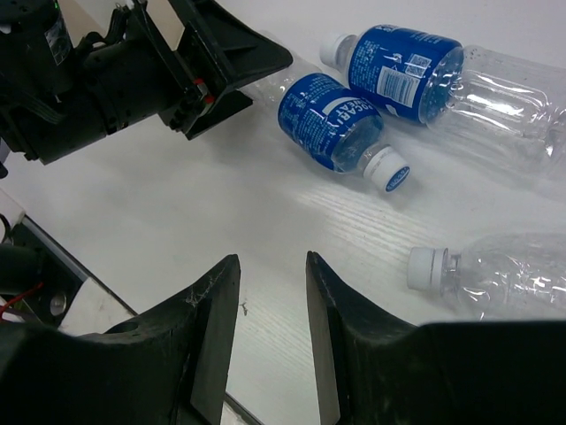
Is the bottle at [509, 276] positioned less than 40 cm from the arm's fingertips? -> yes
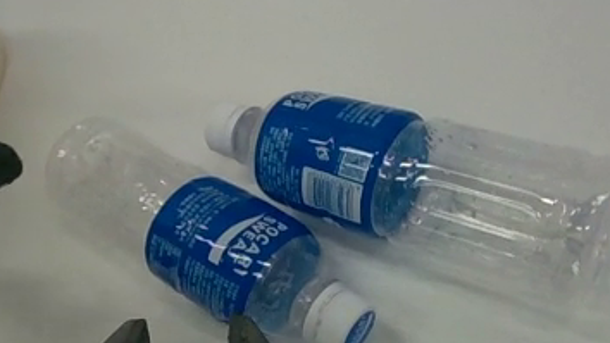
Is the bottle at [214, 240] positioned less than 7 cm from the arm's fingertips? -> no
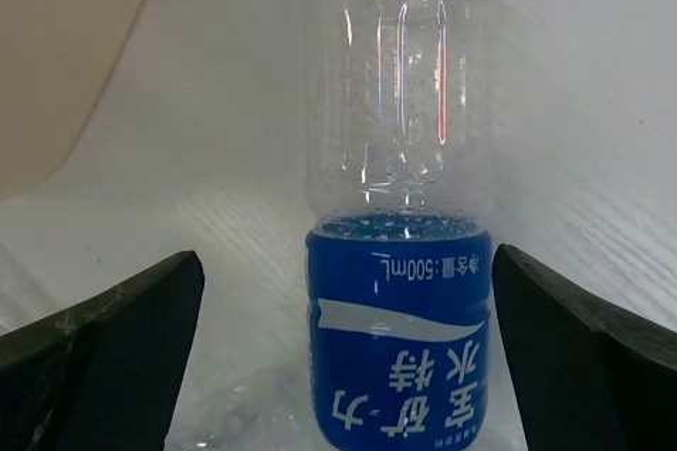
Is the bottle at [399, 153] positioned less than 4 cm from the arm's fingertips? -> no
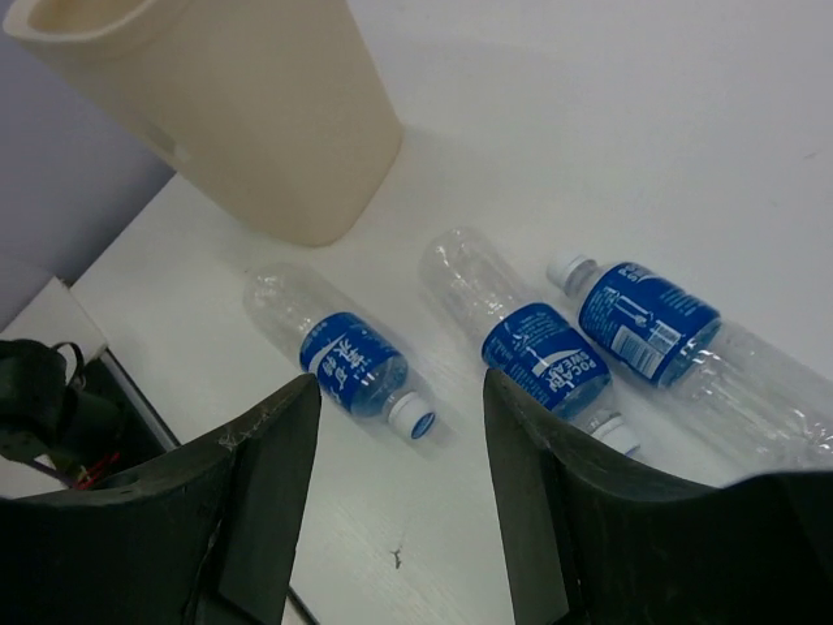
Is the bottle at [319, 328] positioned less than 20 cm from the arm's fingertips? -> no
